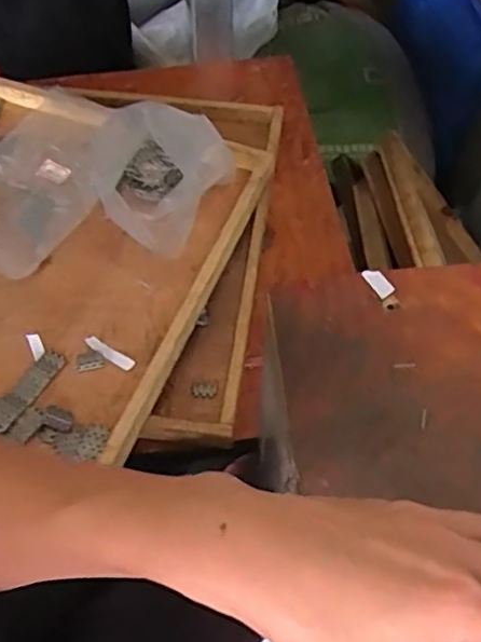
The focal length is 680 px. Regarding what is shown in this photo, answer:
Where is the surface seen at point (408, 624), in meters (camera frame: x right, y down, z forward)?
(0.055, 0.100, 0.224)

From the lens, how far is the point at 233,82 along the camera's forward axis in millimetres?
822

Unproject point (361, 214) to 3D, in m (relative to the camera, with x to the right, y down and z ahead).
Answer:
(0.168, -0.148, 0.953)

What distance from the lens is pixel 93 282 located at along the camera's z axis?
0.628 m

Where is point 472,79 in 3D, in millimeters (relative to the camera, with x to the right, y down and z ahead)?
(361, -375, 1071)

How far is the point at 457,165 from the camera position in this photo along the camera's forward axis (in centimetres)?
109.4

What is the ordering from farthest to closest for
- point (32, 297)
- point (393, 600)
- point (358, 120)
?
1. point (358, 120)
2. point (32, 297)
3. point (393, 600)

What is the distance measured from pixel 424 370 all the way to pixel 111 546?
0.636 feet

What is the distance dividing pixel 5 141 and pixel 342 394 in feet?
1.716

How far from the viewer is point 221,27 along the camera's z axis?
85.2cm

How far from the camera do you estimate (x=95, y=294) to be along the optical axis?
617 millimetres

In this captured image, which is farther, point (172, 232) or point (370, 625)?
point (172, 232)

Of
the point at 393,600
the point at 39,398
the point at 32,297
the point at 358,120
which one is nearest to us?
the point at 393,600

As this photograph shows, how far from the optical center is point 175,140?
64.4 cm

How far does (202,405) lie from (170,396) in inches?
1.17

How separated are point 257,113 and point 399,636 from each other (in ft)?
2.093

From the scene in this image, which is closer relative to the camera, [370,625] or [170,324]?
[370,625]

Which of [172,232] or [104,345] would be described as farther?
[172,232]

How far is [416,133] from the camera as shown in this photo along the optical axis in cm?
124.4

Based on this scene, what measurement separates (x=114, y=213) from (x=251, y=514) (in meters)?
0.469

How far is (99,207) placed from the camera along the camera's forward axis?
25.84 inches

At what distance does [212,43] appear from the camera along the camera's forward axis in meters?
0.870

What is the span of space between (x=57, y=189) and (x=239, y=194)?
0.598 ft
